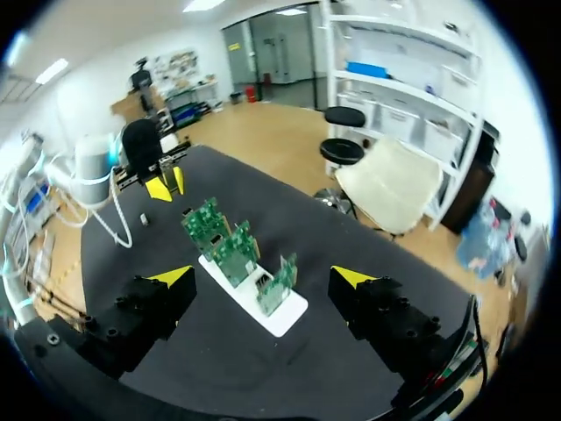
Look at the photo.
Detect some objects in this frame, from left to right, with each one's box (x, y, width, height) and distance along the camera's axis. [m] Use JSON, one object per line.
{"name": "cardboard box", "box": [110, 87, 55, 38], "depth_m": 2.114}
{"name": "green circuit board", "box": [181, 198, 50, 63], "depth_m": 0.284}
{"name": "green circuit board", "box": [212, 221, 48, 67], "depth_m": 0.248}
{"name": "red bucket", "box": [245, 86, 12, 17], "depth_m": 3.804}
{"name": "green circuit board", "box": [256, 254, 41, 62], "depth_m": 0.193}
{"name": "black stool", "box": [314, 106, 52, 112], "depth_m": 1.073}
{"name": "beige chair", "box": [336, 137, 107, 99], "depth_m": 0.932}
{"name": "white storage bin", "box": [338, 93, 39, 36], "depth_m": 1.090}
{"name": "blue box", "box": [346, 61, 42, 18], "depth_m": 0.881}
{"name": "white storage bin", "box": [380, 103, 39, 39], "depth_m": 0.942}

